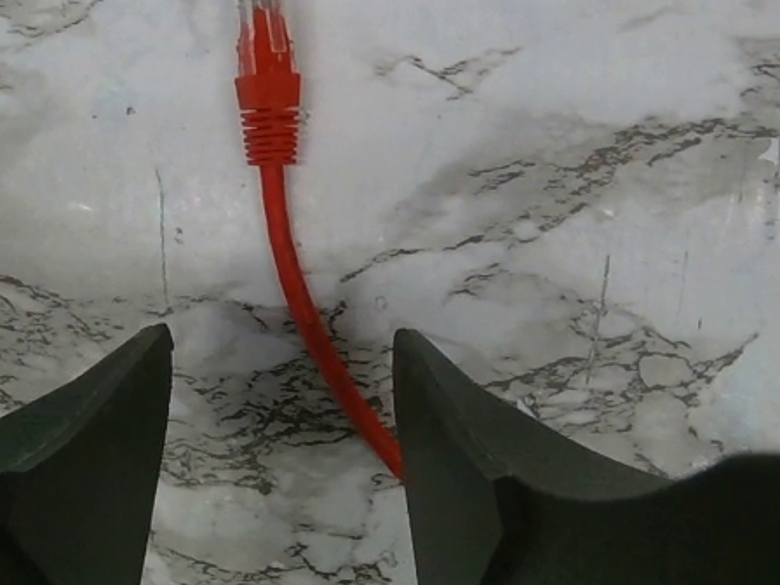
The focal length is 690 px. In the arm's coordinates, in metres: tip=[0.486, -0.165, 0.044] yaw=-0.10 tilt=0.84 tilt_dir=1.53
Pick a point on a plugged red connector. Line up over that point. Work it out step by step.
Plugged red connector: at (268, 84)
Where the gripper would land: (290, 329)
Error right in the picture ≈ -0.004 m
Error up in the picture ≈ 0.058 m
Picture right, in the arm's axes = (cos(yaw), sin(yaw)) = (cos(-0.10), sin(-0.10)) = (0.995, -0.100)
Picture up, in the arm's axes = (-sin(yaw), cos(yaw)) = (0.100, 0.995)
Move = error right × picture right + error up × picture up = -0.004 × (0.995, -0.100) + 0.058 × (0.100, 0.995) = (0.002, 0.058) m
New position = tip + move = (0.486, -0.165) + (0.002, 0.058) = (0.488, -0.107) m
Distance to move = √(0.002² + 0.058²) = 0.058 m
Lined up before moving (within 0.02 m)? 0.058 ≥ 0.02, so no
